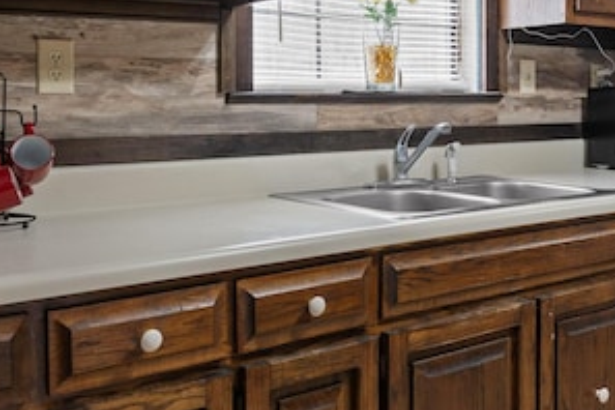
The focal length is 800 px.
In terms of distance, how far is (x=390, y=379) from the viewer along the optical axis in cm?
166

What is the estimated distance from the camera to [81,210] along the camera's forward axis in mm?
1870

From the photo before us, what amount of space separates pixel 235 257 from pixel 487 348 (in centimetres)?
71

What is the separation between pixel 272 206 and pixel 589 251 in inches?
31.6

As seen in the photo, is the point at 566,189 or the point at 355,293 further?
the point at 566,189

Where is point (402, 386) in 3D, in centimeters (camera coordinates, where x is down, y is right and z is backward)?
(37, 20, -169)

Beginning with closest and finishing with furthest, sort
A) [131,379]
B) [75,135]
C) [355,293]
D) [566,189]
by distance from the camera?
[131,379] → [355,293] → [75,135] → [566,189]

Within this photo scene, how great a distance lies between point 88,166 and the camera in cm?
188

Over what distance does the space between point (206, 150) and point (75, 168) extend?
336 mm

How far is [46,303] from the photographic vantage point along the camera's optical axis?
1256mm

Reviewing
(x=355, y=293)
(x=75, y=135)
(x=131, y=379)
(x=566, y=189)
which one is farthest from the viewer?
(x=566, y=189)

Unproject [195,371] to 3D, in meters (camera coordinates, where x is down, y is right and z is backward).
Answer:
(0.28, -0.19, -1.41)

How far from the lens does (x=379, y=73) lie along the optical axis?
2.42m

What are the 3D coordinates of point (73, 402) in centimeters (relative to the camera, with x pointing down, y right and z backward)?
(30, -36, -130)

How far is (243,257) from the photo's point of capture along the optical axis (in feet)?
4.67

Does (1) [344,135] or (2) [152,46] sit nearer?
(2) [152,46]

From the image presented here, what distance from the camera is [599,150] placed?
2.85 m

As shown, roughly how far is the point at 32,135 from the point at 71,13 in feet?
1.10

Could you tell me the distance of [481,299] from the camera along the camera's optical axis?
5.91ft

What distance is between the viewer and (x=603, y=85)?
2976 millimetres

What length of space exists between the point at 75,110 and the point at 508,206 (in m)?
1.04

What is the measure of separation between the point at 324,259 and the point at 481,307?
1.51 ft

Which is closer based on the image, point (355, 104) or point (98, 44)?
point (98, 44)
